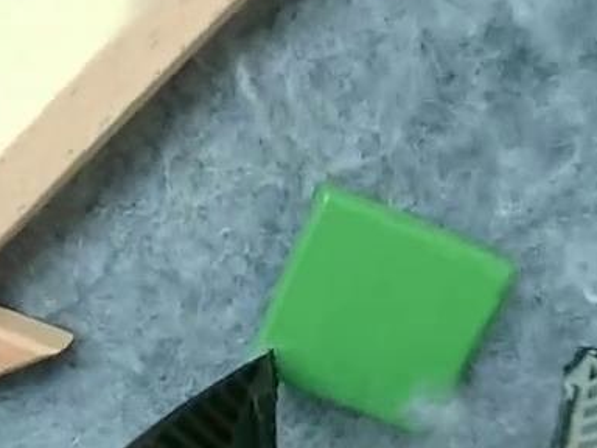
Find the depth of pixel (87, 87).
=> That's 112 millimeters.
the depth at pixel (524, 162)?
=> Roughly 117 millimeters.
Is the camera more than 60 millimeters away from pixel (136, 167)? Reply YES or NO.
=> YES
Depth estimate for pixel (62, 162), please.
=> I'd estimate 115 millimeters.
So how far is pixel (431, 21) from pixel (62, 162)?
=> Best guess: 63 millimeters.
